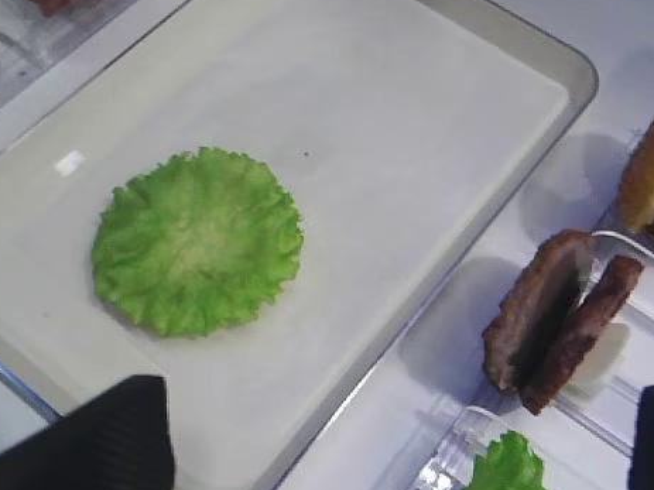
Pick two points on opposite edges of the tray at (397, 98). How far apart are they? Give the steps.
True size ~ 24.5 cm
Edge pixels: (112, 68), (413, 313)
Size in the image = sqrt((413 - 112)**2 + (313 - 68)**2) = 388 px
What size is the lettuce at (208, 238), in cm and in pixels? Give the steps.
True size ~ 11.5 cm
Edge pixels: (94, 276), (297, 210)
Size in the image = sqrt((297 - 94)**2 + (276 - 210)**2) = 213 px
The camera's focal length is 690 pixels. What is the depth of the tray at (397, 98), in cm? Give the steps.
Depth = focal length * true size / size in the image = 690 * 24.5 / 388 = 43.6 cm
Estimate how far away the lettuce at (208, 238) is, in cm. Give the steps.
Depth = focal length * true size / size in the image = 690 * 11.5 / 213 = 37.3 cm
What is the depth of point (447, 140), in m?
0.44
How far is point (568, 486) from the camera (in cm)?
36.0
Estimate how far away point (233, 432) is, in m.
0.36
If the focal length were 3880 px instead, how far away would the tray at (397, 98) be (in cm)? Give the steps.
Depth = focal length * true size / size in the image = 3880 * 24.5 / 388 = 245.0 cm
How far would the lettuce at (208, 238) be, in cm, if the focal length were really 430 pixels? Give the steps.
Depth = focal length * true size / size in the image = 430 * 11.5 / 213 = 23.2 cm
